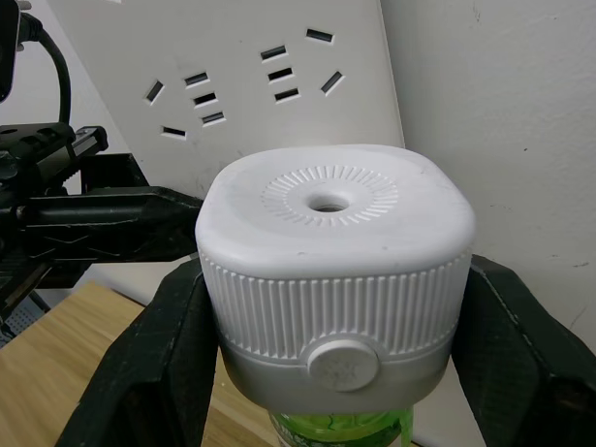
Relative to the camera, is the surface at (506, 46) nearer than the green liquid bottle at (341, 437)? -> nope
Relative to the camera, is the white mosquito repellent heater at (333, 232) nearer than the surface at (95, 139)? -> yep
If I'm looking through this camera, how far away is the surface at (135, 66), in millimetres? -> 105 millimetres
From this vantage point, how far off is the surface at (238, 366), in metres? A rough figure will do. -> 0.08 metres
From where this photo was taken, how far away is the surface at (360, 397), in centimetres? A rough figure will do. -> 7 centimetres
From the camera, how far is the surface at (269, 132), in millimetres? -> 120 millimetres
